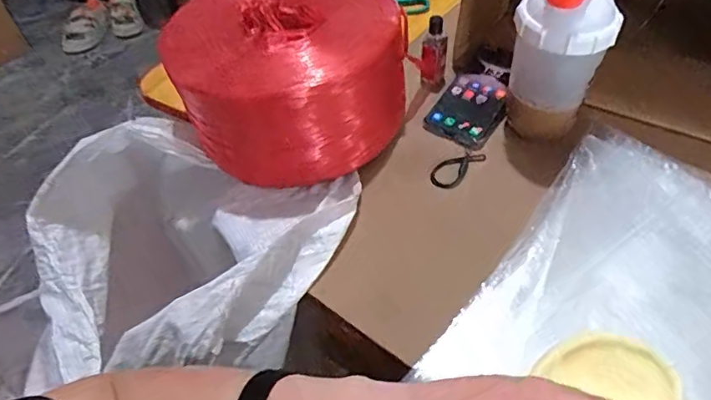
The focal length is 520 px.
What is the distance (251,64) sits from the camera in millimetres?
519

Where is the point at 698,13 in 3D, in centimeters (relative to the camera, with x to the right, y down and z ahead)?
(44.2, -24.0, 65.3)

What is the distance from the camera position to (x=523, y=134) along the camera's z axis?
1.925 feet

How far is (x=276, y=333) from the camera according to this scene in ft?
1.596

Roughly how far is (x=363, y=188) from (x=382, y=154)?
4.6 cm

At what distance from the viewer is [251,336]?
48.2 cm

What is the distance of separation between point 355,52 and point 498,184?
0.709 ft

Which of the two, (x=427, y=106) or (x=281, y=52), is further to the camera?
(x=427, y=106)

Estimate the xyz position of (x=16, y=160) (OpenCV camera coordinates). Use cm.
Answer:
(-105.1, -12.2, 163.6)

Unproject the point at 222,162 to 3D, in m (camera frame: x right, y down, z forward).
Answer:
(-0.145, -0.041, 0.572)

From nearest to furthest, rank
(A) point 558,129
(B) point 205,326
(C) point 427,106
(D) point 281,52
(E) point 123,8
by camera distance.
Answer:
(B) point 205,326 → (D) point 281,52 → (A) point 558,129 → (C) point 427,106 → (E) point 123,8

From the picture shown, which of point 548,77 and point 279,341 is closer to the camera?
point 279,341

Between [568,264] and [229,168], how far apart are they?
361 millimetres

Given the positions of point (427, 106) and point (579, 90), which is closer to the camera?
point (579, 90)

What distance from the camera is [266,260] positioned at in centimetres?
48.7

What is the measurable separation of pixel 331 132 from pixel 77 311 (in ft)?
1.052

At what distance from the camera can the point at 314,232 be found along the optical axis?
1.650 feet

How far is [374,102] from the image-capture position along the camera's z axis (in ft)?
1.763

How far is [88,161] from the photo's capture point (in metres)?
0.589

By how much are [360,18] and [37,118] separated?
5.079 feet

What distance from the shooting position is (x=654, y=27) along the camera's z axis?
0.691 meters

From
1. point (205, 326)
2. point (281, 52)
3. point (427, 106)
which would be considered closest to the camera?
point (205, 326)

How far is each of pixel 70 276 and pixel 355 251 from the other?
307mm
